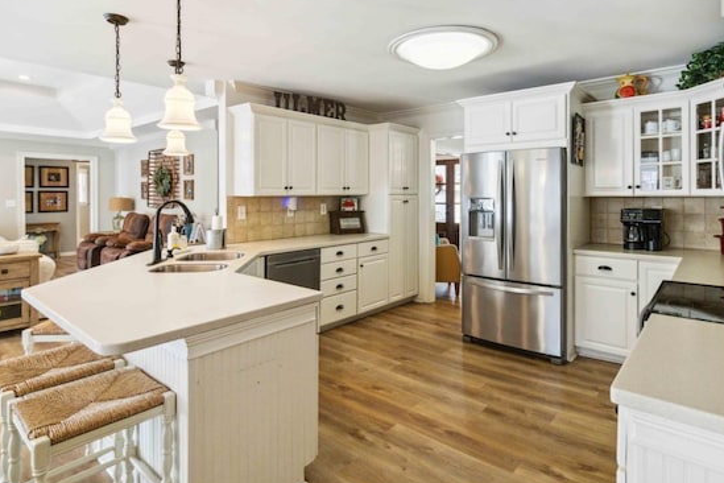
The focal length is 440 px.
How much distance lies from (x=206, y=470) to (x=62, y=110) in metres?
7.19

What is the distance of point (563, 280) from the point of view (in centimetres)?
336

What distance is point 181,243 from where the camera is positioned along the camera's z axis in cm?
344

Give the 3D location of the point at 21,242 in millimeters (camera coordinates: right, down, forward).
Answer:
(-3604, 2, 4775)

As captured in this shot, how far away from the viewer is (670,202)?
351cm

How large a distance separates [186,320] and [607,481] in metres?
1.95

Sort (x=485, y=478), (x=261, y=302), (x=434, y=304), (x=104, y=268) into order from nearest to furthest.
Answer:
(x=261, y=302) → (x=485, y=478) → (x=104, y=268) → (x=434, y=304)

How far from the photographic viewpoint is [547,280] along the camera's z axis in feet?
11.2

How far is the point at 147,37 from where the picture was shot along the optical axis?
2.89 metres

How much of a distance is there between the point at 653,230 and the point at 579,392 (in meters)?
1.42

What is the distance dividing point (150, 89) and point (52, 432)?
17.1 feet

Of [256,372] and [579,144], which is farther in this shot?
[579,144]

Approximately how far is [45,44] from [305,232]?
265 cm

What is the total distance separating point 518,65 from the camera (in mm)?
3394

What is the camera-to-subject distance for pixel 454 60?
294 centimetres

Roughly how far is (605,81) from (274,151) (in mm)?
3018

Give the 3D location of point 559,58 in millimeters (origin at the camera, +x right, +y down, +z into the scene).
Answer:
(1501, -1385, 3225)

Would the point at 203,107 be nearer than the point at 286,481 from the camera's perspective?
No

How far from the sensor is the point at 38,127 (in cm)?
747

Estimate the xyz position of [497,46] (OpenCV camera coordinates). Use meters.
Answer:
(0.95, -1.36, 2.99)

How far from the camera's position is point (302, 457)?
1.95 m

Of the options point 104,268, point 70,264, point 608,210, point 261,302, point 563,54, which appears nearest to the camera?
point 261,302

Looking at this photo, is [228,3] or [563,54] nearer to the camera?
[228,3]
